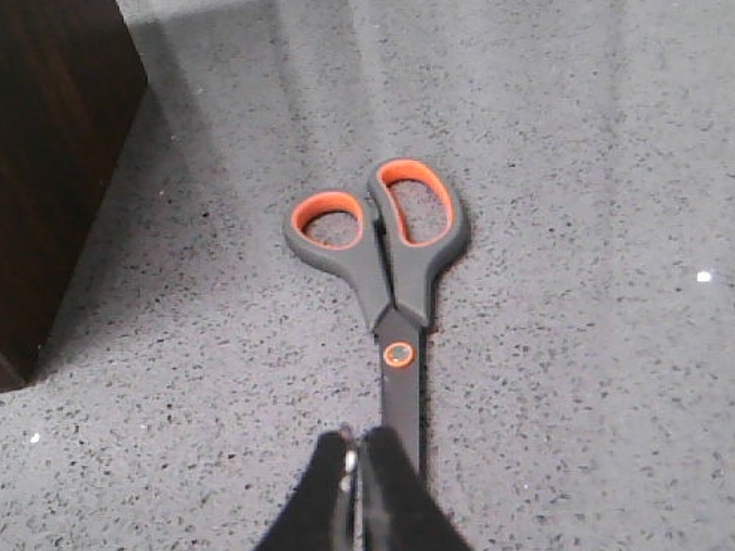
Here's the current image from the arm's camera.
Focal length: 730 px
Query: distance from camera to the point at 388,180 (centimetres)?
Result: roughly 34.3 centimetres
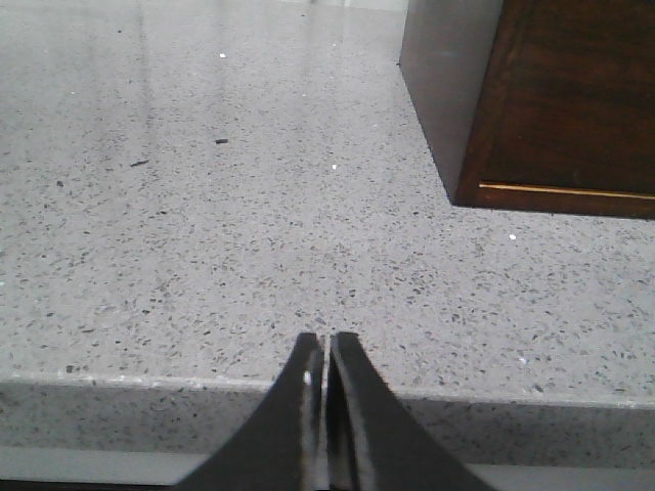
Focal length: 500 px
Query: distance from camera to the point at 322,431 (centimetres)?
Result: roughly 9.5 centimetres
